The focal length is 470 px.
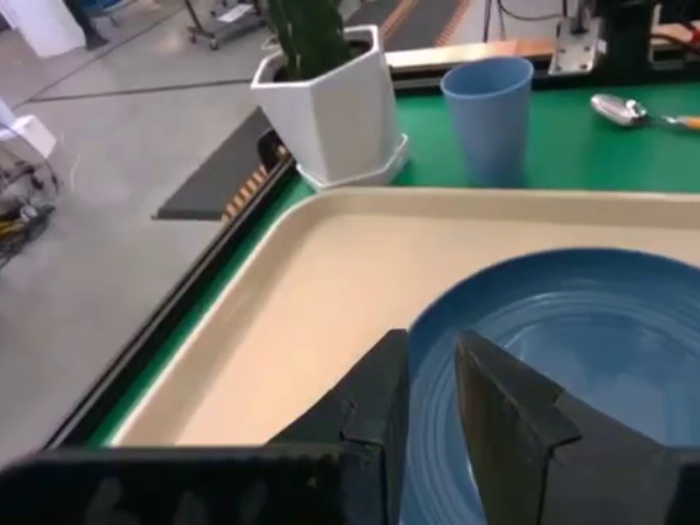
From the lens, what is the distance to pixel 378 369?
0.08 m

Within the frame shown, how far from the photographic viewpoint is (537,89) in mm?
813

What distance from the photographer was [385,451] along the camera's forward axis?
6.0 centimetres

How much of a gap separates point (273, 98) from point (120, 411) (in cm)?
38.0

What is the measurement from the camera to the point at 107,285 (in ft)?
8.29

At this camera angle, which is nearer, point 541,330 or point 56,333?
point 541,330

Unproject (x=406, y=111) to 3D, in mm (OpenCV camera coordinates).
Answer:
(109, -287, 896)

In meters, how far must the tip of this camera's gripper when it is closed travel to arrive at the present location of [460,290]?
0.30

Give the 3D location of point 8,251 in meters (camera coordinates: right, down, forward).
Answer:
(-2.125, -0.067, 3.110)

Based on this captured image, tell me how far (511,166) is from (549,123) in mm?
205

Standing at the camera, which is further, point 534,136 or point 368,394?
point 534,136

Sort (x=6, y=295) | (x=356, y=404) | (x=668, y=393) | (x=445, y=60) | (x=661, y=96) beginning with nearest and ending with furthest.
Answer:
1. (x=356, y=404)
2. (x=668, y=393)
3. (x=661, y=96)
4. (x=445, y=60)
5. (x=6, y=295)

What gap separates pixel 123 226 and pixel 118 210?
21.4 cm

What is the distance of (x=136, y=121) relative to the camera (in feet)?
14.12

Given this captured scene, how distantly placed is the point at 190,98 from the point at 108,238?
205.3 cm

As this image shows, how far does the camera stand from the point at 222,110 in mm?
4042

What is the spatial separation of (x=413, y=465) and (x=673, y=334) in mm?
220

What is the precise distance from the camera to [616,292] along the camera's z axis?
1.235 ft

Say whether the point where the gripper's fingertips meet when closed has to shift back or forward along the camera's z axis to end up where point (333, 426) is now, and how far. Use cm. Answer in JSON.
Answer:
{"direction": "back", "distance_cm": 4.5}

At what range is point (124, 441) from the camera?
15.05 inches

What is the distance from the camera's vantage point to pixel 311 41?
1.820ft

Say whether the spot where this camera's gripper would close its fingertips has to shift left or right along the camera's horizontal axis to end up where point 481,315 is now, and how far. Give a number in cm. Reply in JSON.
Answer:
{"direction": "right", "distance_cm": 9.3}

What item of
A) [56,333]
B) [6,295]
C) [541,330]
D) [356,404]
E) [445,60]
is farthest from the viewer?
[6,295]

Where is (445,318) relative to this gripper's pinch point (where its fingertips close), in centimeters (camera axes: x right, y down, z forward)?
(6.0, 2.6, 27.7)

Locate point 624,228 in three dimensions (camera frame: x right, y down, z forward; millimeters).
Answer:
(288, -36, 470)

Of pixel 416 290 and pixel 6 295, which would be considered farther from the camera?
pixel 6 295

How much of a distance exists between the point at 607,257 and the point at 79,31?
7.06 m
